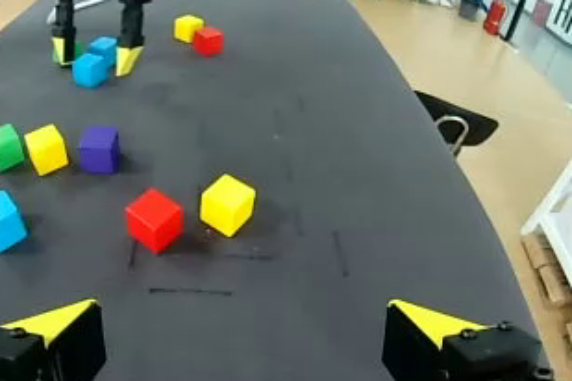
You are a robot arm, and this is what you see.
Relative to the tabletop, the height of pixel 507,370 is 7.0 inches.
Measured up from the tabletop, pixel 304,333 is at 0.0 inches.
